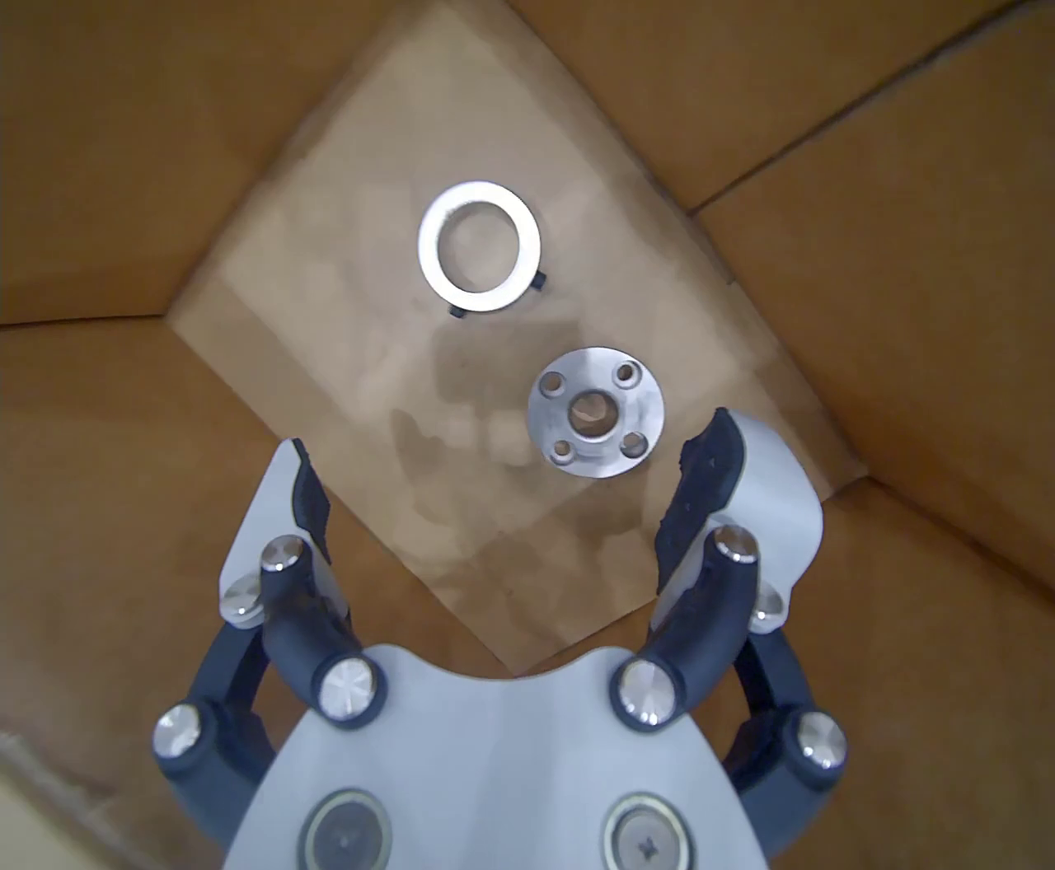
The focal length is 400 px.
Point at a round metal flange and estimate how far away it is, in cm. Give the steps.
Position in the image: (595, 406)
Endpoints: (528, 412), (663, 412)
Apparent span = 663 - 528 = 135 px
Physical span: about 5.6 cm
Distance from the camera = focal length * physical span / apparent span = 400 * 5.6 / 135 = 16.6 cm
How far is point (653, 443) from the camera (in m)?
0.163
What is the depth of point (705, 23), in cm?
7.9
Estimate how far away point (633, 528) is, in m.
0.199
